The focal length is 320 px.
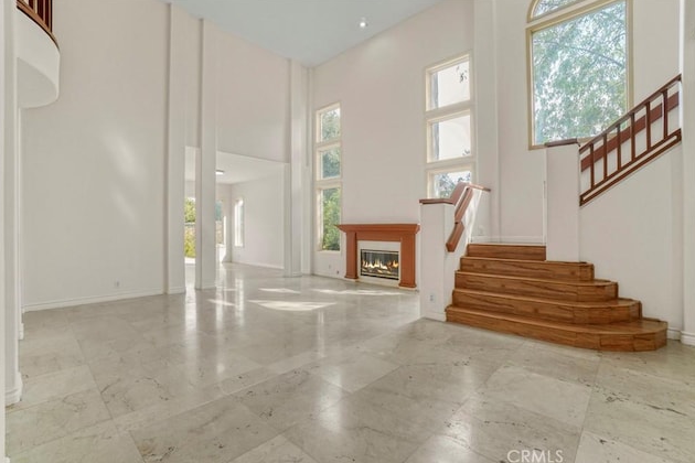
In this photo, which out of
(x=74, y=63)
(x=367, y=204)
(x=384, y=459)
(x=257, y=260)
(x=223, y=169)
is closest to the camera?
(x=384, y=459)

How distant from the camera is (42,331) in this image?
3.66 metres

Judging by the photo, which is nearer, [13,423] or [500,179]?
[13,423]

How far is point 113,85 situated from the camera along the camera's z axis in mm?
5369

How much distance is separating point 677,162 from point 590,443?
3.15 metres

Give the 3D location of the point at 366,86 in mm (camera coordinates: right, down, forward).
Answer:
(434, -3272, 7239)

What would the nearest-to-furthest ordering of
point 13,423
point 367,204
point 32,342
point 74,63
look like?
point 13,423
point 32,342
point 74,63
point 367,204

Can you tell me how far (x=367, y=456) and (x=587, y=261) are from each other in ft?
11.2

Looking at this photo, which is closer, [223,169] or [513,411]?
[513,411]

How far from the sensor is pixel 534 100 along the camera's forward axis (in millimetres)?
5074

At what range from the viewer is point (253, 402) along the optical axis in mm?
2093

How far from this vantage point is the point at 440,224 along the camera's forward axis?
407 centimetres

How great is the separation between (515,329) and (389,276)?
11.4 feet

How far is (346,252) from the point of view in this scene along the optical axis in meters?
7.51

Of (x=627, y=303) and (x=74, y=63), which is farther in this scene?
(x=74, y=63)

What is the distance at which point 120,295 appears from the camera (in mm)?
5441

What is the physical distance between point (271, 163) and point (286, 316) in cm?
471

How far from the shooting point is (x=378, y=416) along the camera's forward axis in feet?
6.36

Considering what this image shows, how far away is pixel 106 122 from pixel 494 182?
6484 millimetres

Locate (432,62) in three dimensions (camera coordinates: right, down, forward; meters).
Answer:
(1.63, -3.23, 6.13)

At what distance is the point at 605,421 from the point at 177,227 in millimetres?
6366

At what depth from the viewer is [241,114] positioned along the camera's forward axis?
7.14 m

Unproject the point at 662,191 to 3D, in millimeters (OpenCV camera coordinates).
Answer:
(3225, -412, 3298)
